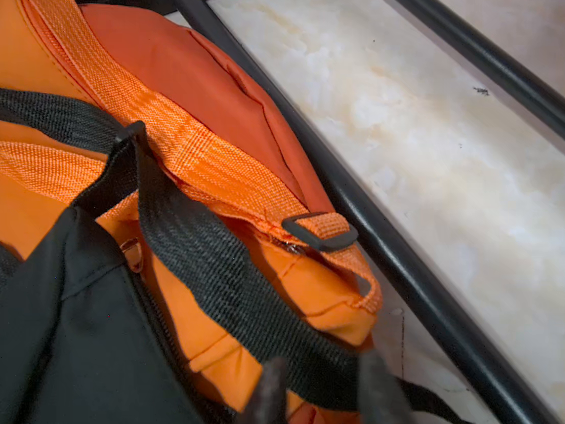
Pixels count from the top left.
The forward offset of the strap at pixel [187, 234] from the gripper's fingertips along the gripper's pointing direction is 4 centimeters.
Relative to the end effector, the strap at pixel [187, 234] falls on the left.
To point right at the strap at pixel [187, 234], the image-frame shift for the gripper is up.
